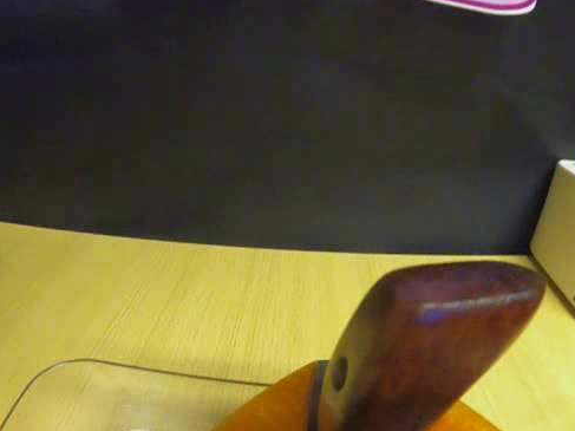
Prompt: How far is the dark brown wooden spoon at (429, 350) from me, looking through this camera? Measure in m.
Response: 0.052

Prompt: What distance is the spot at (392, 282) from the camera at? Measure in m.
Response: 0.057

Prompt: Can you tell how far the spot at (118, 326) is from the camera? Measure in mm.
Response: 333

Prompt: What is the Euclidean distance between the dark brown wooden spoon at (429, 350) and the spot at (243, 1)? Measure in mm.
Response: 309

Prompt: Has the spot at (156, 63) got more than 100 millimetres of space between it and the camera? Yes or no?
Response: Yes

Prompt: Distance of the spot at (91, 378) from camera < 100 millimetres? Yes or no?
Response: No

